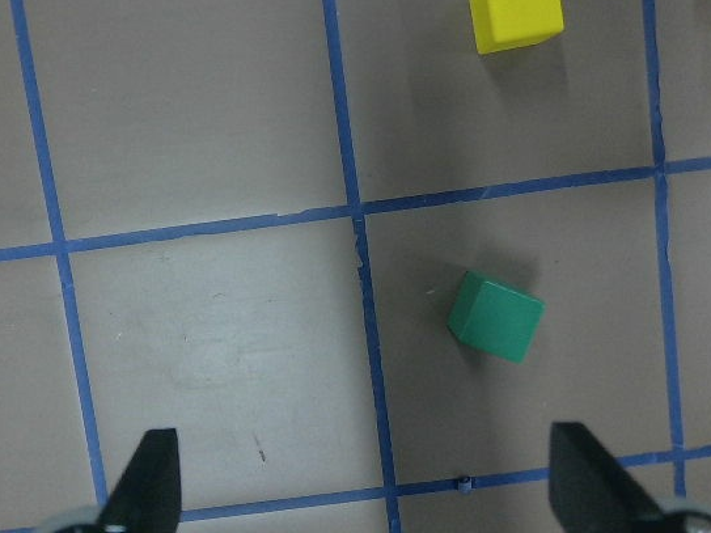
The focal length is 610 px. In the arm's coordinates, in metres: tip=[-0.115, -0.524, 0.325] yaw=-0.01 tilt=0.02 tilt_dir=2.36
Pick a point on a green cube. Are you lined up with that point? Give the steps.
Green cube: at (494, 317)
Where the gripper would land: (333, 254)
Offset right in the picture ≈ 0.118 m
Offset up in the picture ≈ -0.043 m
Picture right, in the arm's axes = (cos(yaw), sin(yaw)) = (cos(-0.01), sin(-0.01)) = (1.000, -0.010)
Picture up, in the arm's axes = (-sin(yaw), cos(yaw)) = (0.010, 1.000)
Move = offset right · picture right + offset up · picture up = 0.118 · (1.000, -0.010) + (-0.043) · (0.010, 1.000) = (0.118, -0.044) m
Goal = tip + move = (-0.115, -0.524) + (0.118, -0.044) = (0.003, -0.568) m
Length of the move = √(0.118² + (-0.044)²) = 0.126 m
Lined up (within 0.02 m)? 0.126 ≥ 0.02, so no
